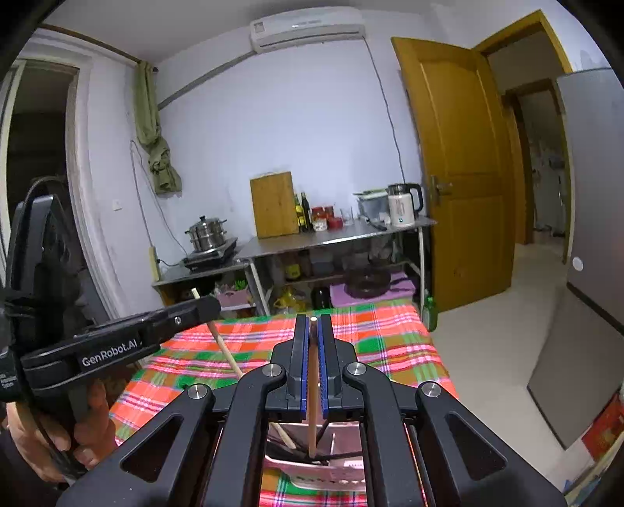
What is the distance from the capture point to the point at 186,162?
1.576 meters

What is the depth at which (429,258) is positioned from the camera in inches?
58.12

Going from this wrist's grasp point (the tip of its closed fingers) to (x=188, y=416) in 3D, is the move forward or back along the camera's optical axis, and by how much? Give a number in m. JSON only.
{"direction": "back", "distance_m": 0.076}

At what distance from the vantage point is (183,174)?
5.260 ft

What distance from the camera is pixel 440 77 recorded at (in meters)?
1.018

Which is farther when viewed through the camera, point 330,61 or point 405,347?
point 330,61

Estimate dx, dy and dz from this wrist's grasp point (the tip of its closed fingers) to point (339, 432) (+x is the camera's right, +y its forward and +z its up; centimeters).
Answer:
(3.2, 8.3, -14.9)

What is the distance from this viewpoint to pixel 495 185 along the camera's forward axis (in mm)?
1247

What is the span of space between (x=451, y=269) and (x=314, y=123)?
1.382 metres

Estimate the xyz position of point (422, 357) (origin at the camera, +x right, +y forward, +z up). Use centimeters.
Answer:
(21.9, 40.4, -18.4)

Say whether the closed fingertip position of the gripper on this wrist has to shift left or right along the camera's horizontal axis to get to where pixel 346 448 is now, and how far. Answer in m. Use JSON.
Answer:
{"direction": "right", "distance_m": 0.040}

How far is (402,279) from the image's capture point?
1501 millimetres

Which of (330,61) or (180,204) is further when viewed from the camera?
(180,204)

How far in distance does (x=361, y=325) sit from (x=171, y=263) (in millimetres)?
1561

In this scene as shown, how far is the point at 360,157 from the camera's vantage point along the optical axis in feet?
5.112

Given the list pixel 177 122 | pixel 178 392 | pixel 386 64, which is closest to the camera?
pixel 178 392

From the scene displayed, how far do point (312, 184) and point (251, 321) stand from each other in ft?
3.915

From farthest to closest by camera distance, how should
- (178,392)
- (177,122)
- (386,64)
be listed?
(177,122) → (386,64) → (178,392)

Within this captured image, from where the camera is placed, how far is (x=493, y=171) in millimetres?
1215

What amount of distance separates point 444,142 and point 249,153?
1.327 meters

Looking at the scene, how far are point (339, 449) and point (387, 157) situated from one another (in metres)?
1.736

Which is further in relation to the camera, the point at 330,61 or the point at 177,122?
the point at 177,122

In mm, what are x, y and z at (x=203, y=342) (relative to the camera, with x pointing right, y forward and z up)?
(-308, 626, -235)

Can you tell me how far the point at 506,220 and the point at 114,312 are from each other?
2.736 m

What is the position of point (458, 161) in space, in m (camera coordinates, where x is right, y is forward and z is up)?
(0.934, 1.205, 0.630)

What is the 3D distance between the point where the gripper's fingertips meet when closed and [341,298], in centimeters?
137.9

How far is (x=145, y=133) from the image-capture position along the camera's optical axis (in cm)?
125.6
